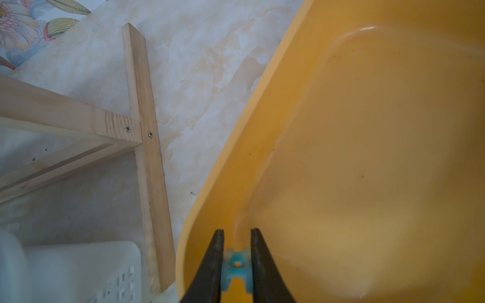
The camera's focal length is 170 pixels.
* **left/right shift for the yellow bin located at (367, 157) (cm; positive means left):** -10
* **the teal clothespin located at (237, 270) depth value (cm):** 7
* **remaining stroke from the fingertips to the yellow bin located at (367, 157) (cm):** 5
